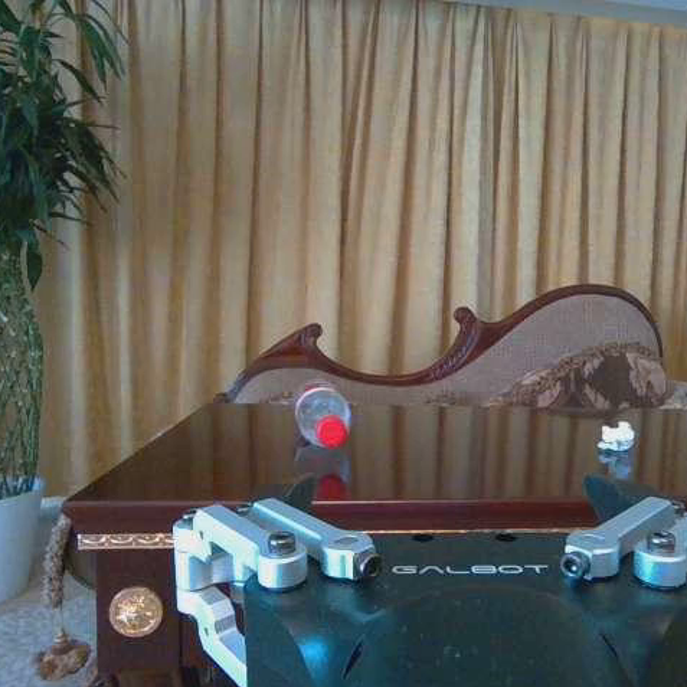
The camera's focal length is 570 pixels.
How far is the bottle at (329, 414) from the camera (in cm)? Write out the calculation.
Actual size: about 6.3 cm
Edges: (295, 414), (350, 414)
Size in the image = 350 - 295 = 55 px
Distance from the camera = focal length * actual size / size in the image = 570 * 6.3 / 55 = 65.3 cm
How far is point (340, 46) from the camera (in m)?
2.48
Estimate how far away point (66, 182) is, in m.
2.09
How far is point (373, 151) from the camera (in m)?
2.56
